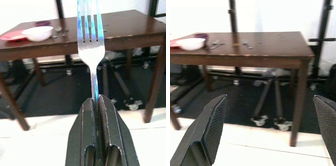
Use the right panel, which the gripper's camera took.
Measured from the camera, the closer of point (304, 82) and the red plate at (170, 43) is point (304, 82).
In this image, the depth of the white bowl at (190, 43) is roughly 77 cm.
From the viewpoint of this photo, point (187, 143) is 7 cm away.
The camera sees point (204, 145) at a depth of 7 cm.
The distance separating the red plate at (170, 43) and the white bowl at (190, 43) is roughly 21 cm.
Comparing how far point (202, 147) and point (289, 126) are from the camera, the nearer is point (202, 147).
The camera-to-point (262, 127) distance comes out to 109 cm.
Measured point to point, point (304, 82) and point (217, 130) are 65 cm apart.
